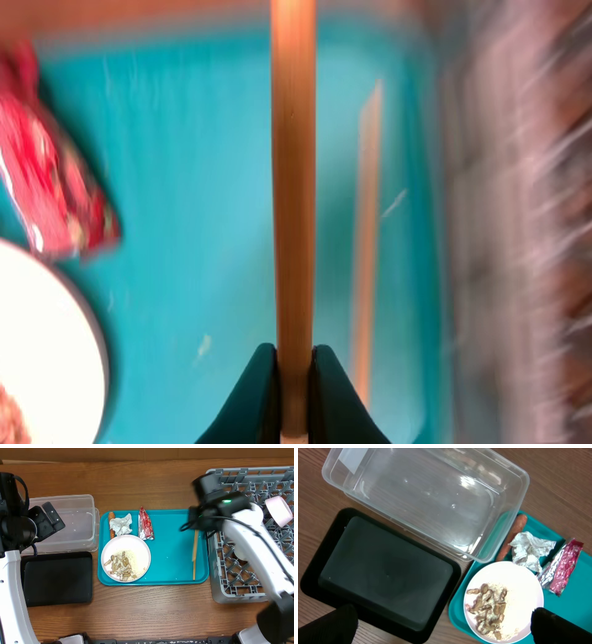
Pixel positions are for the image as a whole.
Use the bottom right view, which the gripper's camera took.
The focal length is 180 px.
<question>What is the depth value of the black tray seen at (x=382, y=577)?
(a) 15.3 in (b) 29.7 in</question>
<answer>a</answer>
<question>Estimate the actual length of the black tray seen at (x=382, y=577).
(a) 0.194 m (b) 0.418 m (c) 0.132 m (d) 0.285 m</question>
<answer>d</answer>
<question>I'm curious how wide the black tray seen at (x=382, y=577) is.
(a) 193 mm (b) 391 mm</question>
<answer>a</answer>
